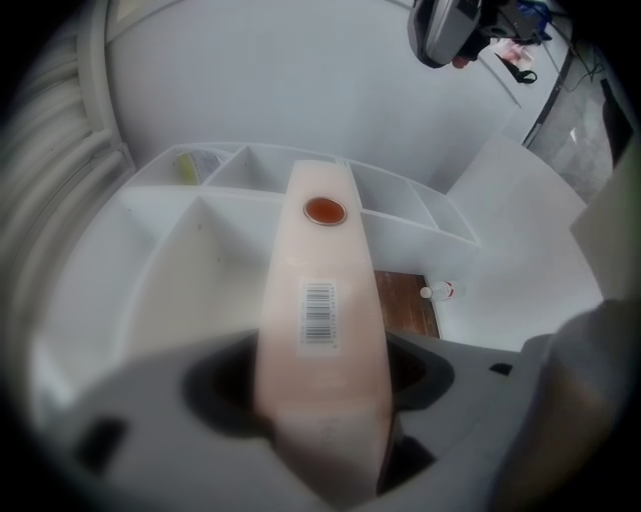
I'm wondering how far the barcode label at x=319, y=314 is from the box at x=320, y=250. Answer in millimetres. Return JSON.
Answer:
{"value_mm": 43}
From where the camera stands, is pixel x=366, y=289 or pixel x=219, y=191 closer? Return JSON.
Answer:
{"value": "pixel x=366, y=289"}
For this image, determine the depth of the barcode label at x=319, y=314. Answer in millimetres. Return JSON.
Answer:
{"value_mm": 89}
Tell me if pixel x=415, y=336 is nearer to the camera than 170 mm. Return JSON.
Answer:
{"value": true}
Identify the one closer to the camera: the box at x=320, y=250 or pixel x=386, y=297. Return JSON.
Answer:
{"value": "box at x=320, y=250"}
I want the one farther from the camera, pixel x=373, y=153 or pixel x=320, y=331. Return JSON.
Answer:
{"value": "pixel x=373, y=153"}
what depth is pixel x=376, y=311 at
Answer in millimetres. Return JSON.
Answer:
{"value_mm": 95}
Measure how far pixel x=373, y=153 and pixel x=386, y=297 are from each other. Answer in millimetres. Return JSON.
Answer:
{"value_mm": 716}
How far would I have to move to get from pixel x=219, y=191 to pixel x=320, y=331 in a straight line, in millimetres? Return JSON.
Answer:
{"value_mm": 306}
